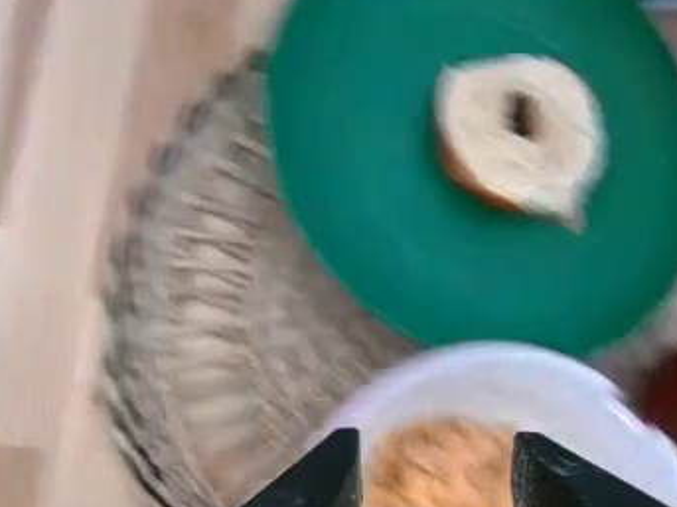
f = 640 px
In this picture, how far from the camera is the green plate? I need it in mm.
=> The green plate sits about 346mm away.
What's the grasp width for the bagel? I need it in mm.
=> My estimate is 99mm.
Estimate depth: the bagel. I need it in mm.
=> Its depth is about 345mm.
